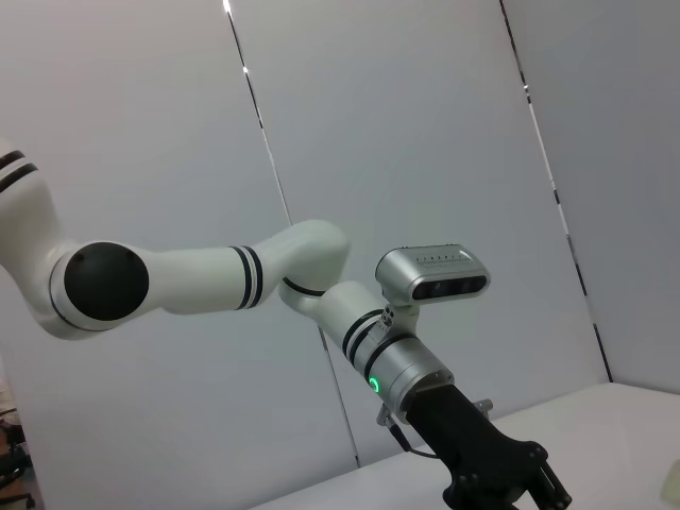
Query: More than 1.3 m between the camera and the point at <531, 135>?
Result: No
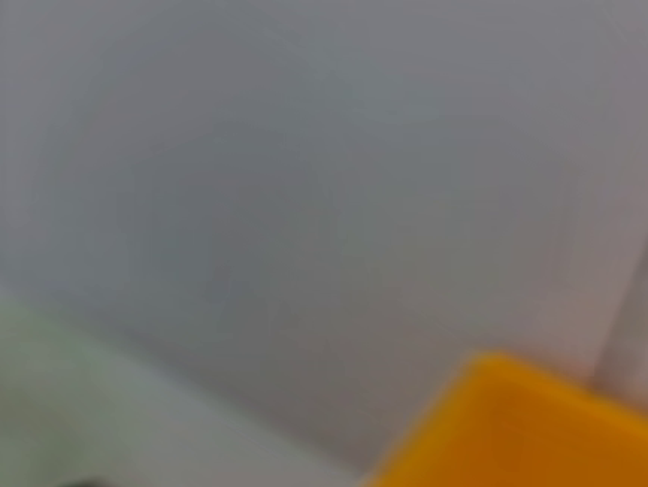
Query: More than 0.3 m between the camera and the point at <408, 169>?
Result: Yes
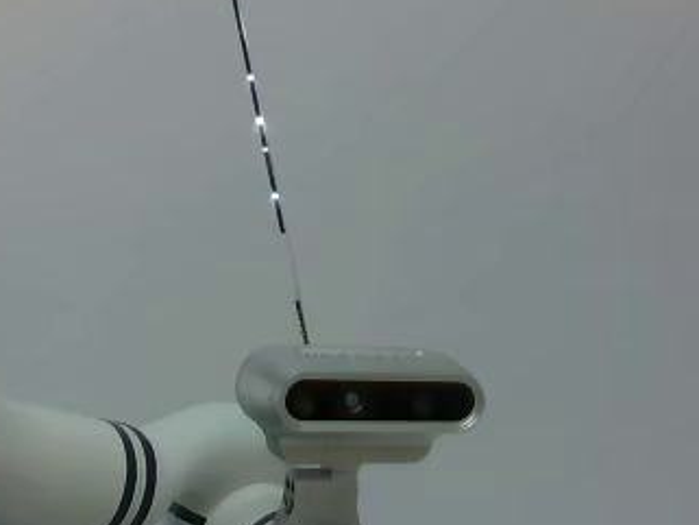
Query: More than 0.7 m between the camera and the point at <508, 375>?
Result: Yes
